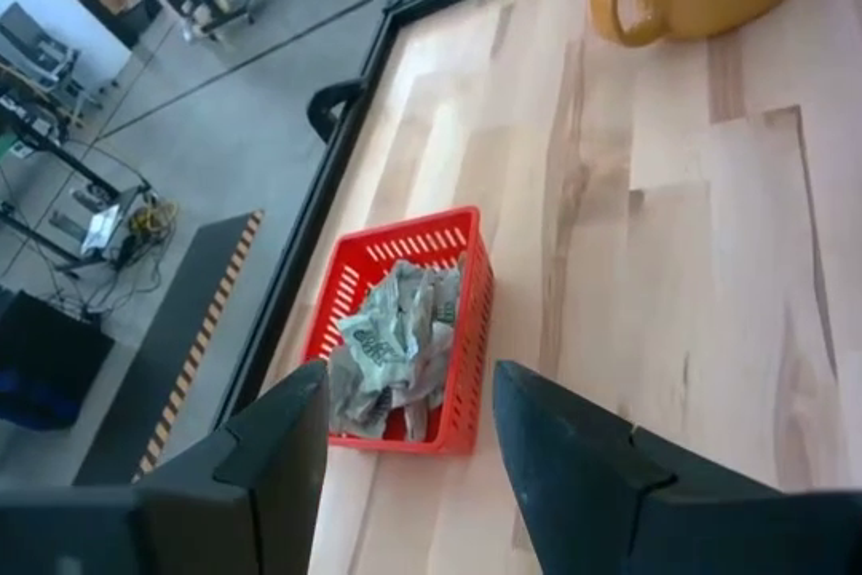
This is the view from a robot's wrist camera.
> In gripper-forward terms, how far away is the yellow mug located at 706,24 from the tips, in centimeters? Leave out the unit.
28.8
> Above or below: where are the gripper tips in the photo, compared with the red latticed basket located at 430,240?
below
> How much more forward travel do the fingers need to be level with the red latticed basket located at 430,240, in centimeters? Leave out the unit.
24.2
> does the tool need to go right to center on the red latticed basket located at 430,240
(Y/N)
Y
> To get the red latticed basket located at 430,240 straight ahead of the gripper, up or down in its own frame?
down
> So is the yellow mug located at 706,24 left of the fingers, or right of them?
right
